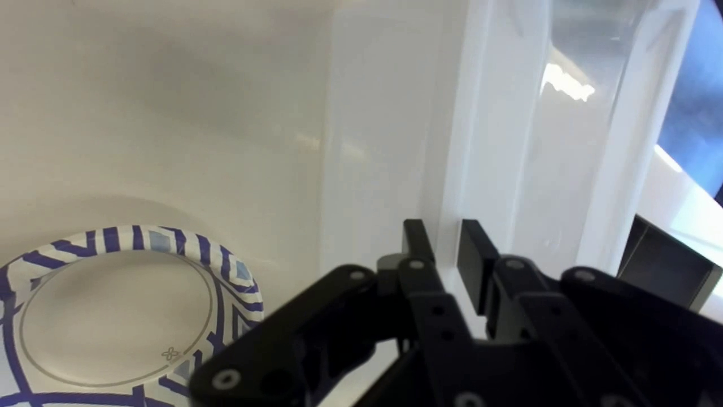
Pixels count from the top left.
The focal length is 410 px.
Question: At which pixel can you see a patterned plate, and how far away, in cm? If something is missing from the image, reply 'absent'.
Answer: (115, 316), 25.3 cm

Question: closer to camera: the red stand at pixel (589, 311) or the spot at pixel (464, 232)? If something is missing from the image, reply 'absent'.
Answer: absent

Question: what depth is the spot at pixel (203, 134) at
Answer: 24.0 cm.

